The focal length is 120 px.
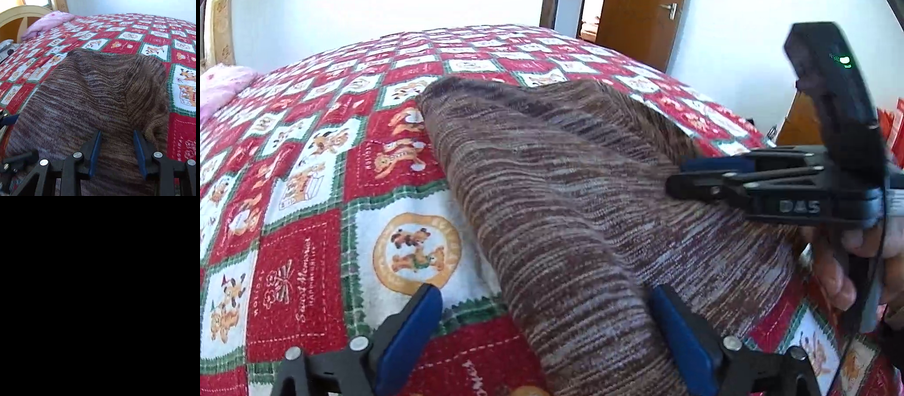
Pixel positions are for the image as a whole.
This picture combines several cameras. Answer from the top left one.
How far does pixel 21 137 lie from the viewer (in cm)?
13.6

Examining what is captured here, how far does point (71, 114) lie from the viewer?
0.474 ft

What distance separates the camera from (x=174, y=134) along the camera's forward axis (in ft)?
0.380

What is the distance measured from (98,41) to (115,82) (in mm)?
264

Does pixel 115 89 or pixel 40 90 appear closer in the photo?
pixel 115 89

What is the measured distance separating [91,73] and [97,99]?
0.053 metres

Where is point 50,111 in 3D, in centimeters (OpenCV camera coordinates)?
(-6.8, 1.8, 15.3)

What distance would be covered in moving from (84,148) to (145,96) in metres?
0.095

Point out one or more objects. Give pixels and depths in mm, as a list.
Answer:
- pink bedding (48, 21): 965 mm

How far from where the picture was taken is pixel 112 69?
0.592ft

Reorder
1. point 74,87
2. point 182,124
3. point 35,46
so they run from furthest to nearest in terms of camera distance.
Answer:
1. point 35,46
2. point 74,87
3. point 182,124

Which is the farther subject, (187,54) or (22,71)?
(22,71)

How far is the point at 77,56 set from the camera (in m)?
0.214

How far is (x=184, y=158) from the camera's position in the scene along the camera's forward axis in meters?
0.091

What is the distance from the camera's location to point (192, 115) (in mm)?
123

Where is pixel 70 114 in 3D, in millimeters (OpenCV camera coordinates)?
(-36, 21, 145)

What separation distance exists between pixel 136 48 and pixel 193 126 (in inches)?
9.86

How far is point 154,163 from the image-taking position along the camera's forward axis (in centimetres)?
6.2
